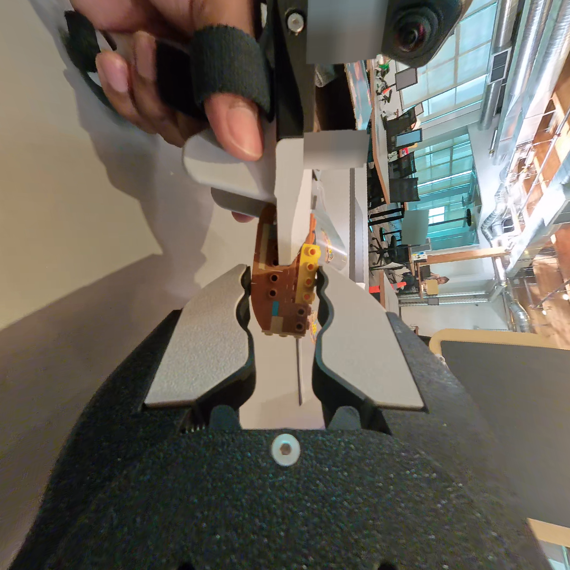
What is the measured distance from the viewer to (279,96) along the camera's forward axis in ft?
0.317

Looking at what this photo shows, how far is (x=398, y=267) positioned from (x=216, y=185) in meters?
4.642

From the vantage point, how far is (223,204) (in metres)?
0.155

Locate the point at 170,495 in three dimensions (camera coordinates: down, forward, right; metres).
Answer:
(0.038, 0.043, -0.021)

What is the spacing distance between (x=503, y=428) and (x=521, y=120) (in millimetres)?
6288

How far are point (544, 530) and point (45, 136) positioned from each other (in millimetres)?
758

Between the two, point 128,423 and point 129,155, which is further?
point 129,155

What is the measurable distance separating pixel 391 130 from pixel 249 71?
4.215 m

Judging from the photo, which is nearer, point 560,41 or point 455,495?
point 455,495

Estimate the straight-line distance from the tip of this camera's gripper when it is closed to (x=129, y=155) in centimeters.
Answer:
12.3

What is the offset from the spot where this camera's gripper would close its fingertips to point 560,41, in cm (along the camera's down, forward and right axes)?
(-330.8, 310.9, 375.0)

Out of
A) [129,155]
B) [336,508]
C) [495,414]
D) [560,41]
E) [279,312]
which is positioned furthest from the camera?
[560,41]

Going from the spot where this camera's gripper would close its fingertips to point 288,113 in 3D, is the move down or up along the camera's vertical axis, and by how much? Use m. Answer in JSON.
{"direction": "up", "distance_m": 0.060}

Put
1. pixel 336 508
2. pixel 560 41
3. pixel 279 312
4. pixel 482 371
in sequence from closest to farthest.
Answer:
1. pixel 336 508
2. pixel 279 312
3. pixel 482 371
4. pixel 560 41

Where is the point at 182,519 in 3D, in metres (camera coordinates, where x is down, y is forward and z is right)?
(0.040, 0.041, -0.017)

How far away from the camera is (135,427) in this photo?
56 mm

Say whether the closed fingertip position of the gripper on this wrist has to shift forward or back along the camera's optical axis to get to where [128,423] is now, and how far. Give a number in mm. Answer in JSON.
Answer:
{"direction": "back", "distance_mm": 87}

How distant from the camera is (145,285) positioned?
0.154 m

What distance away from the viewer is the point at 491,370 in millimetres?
493

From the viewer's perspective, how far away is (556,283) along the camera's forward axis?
4361 mm

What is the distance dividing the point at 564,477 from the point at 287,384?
0.530 m

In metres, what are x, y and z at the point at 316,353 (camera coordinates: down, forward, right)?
(0.022, 0.076, 0.010)

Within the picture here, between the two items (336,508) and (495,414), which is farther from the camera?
(495,414)

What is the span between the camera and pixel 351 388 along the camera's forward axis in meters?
0.066

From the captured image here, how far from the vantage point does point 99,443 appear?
0.053 meters

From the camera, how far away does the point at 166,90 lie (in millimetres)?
111

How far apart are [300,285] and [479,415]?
0.085 m
